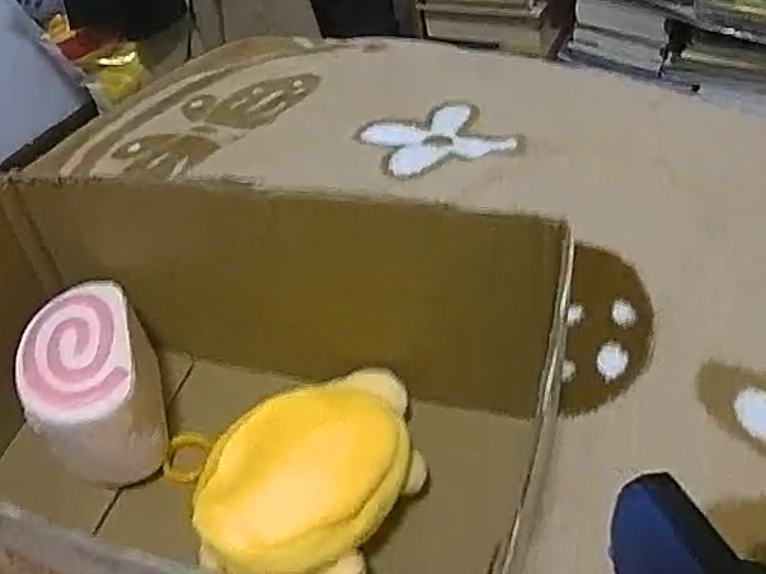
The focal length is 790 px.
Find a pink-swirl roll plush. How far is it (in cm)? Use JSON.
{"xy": [92, 399], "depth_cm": 29.5}
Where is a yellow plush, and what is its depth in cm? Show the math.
Position in the image: (310, 474)
Edges: (195, 526), (424, 465)
Size in the image = √((424 - 195)² + (526 - 465)²) = 237 px
True size ≈ 8.5 cm
Depth = focal length · true size / size in the image = 790 · 8.5 / 237 = 28.3 cm
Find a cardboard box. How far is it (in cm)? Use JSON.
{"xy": [254, 290], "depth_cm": 32.3}
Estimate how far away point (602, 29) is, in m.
1.086
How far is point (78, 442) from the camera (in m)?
0.298
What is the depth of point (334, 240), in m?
0.287
